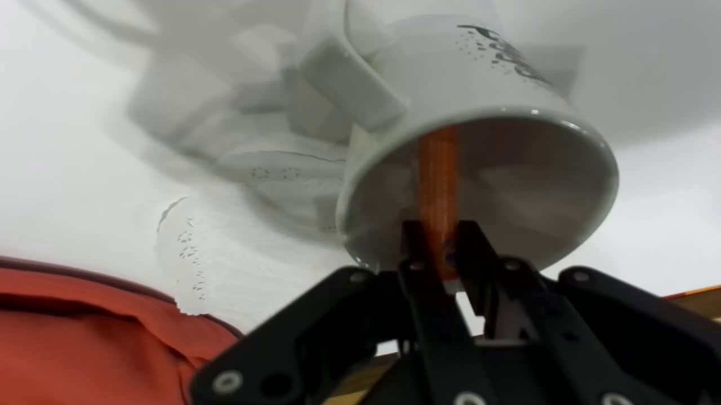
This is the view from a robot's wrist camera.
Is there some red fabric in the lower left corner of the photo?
Yes, there is red fabric in the lower left corner.
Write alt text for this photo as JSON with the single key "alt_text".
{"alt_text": "A black gripper holds an orange stick-like object at the mouth of a white mug on a white surface, with red fabric nearby."}
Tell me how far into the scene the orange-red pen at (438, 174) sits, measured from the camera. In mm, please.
161 millimeters
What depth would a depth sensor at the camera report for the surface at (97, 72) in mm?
193 millimeters
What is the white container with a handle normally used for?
It is a mug, normally used for drinking hot drinks such as coffee or tea.
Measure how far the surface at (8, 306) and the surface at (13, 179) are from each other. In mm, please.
104 millimeters
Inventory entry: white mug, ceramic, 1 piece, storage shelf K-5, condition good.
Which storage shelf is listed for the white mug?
Shelf K-5
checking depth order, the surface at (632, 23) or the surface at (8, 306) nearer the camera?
the surface at (632, 23)
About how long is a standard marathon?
A standard marathon is about 42.2 kilometres, or 26.2 miles, long.
